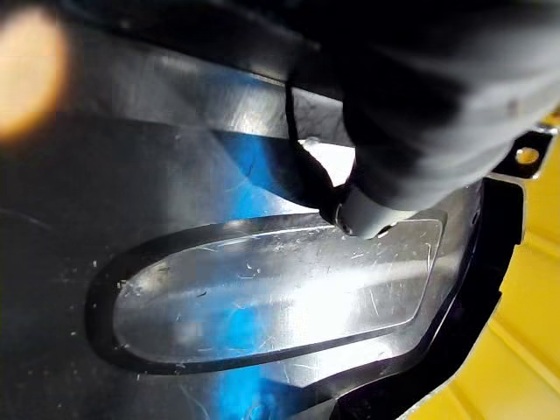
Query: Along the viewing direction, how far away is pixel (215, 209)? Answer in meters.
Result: around 0.087 meters
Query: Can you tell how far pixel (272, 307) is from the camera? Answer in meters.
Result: around 0.115 meters
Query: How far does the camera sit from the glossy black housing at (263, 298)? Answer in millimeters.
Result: around 111 millimeters
